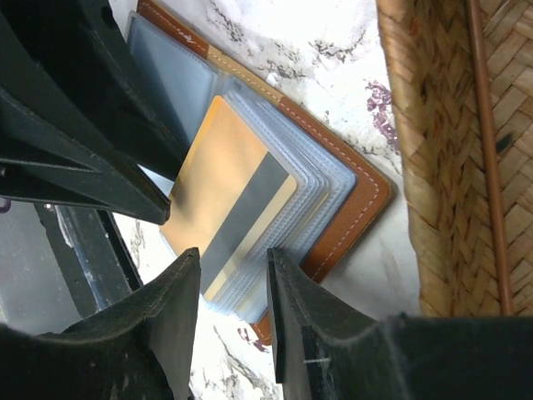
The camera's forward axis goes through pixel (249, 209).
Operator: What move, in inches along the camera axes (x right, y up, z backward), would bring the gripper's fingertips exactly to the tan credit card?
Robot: (-0.1, 1.1, -0.1)
